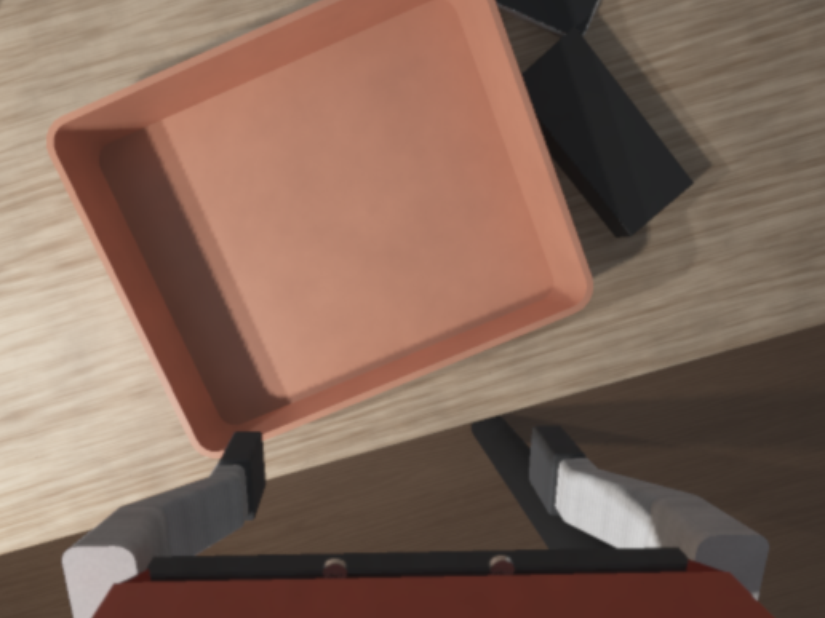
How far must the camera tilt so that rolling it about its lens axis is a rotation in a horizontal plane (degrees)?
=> 9 deg
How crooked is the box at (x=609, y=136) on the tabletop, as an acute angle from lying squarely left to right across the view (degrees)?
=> 49 deg
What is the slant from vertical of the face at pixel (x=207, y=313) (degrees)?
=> 90 deg
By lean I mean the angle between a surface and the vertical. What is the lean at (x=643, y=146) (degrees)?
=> 90 deg
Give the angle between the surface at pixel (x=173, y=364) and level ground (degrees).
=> 90 deg
